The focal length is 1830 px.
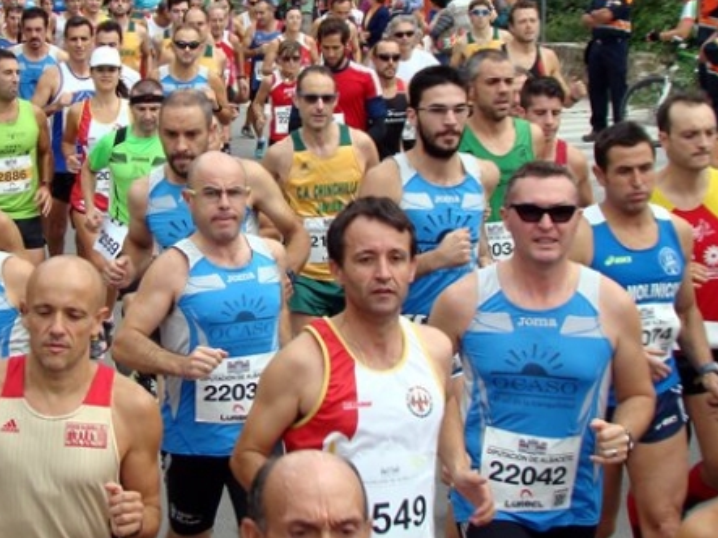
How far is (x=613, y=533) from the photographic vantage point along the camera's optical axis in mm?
7212

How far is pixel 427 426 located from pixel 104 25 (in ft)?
32.8

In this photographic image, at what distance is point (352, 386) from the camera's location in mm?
4806

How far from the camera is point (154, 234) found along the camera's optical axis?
25.9 ft

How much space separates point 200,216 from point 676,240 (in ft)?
5.60

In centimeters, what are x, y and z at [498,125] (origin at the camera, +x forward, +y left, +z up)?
(867, -66, 68)

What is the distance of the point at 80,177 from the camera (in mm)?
11021

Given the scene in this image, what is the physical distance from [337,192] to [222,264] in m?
2.75

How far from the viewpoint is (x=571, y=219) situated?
545 centimetres

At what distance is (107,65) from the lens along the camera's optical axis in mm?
11303

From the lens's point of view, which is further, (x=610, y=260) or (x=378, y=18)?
(x=378, y=18)

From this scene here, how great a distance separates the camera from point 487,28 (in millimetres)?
16179

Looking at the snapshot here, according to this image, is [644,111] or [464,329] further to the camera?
[644,111]

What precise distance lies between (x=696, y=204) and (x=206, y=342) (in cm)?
213

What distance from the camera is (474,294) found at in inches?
214

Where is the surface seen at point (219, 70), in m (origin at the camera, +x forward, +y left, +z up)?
(15.95, 1.22, 1.74)

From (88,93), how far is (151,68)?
5160 mm

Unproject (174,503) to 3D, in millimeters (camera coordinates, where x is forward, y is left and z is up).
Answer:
(6287, 636, -807)

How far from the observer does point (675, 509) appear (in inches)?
249

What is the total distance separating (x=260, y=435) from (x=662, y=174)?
302 cm

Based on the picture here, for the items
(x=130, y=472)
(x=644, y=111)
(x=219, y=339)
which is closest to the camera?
(x=130, y=472)

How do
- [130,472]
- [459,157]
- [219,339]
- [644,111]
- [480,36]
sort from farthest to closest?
[644,111] → [480,36] → [459,157] → [219,339] → [130,472]

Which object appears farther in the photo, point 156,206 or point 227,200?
point 156,206
